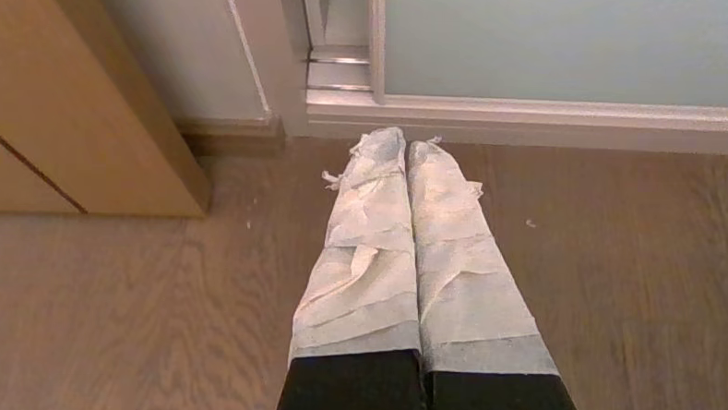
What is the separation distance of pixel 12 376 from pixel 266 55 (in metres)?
0.478

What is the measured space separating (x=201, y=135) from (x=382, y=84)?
0.246 meters

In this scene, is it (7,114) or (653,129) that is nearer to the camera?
(7,114)

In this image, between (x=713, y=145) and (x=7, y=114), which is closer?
(x=7, y=114)

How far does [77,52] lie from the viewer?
17.34 inches

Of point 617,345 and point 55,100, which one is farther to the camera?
point 617,345

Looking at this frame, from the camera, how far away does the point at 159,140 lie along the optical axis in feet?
1.911

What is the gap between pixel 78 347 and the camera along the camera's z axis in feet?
2.321

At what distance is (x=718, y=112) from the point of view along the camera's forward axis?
74.5 cm

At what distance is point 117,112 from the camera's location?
0.519m

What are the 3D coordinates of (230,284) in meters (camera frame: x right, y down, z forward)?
(-0.166, 0.097, 0.737)

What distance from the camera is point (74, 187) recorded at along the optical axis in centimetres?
67.8

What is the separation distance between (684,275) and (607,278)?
3.64 inches

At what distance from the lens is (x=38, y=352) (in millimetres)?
706

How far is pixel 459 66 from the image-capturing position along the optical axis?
0.685 meters

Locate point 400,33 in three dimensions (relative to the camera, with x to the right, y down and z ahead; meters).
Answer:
(0.038, -0.182, 0.630)

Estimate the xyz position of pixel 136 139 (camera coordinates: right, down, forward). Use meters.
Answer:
(-0.220, -0.063, 0.567)

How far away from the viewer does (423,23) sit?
2.021 ft

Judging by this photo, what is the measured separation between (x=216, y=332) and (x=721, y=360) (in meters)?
0.583

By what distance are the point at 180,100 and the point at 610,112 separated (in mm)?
530

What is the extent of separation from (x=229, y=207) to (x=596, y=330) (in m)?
0.473
